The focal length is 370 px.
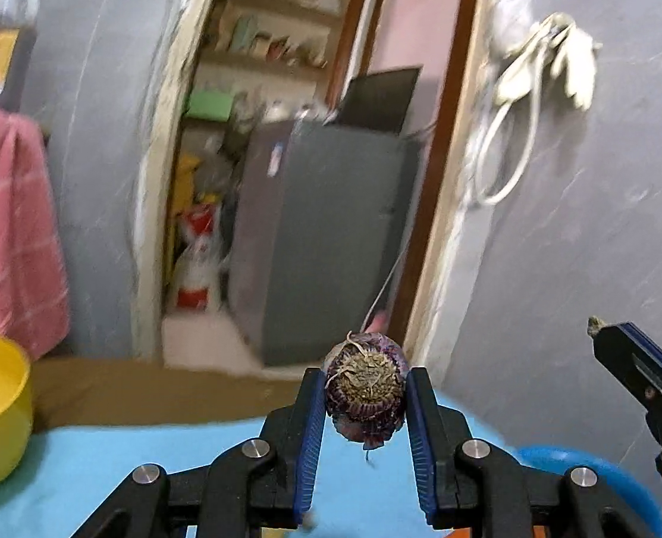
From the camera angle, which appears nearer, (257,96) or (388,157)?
(388,157)

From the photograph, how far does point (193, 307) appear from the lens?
1.542m

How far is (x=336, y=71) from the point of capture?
1.780 meters

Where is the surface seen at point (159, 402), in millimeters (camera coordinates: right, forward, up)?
(-141, 258, -105)

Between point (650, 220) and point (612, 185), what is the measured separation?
0.117 meters

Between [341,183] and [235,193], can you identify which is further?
[235,193]

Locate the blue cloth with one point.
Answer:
(63, 492)

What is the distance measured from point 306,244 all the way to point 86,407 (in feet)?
3.077

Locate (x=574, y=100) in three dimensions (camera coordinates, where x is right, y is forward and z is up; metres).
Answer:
(0.497, 0.575, 0.362)

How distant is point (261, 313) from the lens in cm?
117.9

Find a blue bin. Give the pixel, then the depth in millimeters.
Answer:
[626, 487], 302 millimeters

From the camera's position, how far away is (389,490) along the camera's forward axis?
0.213m

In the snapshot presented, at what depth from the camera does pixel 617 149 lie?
21.93 inches

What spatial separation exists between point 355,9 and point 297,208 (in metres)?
1.430

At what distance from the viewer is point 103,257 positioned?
1.928 ft

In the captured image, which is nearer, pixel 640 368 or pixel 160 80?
pixel 640 368

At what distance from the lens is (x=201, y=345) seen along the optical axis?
1.300 meters

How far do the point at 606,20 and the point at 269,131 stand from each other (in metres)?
1.070

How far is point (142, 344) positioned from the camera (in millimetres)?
667
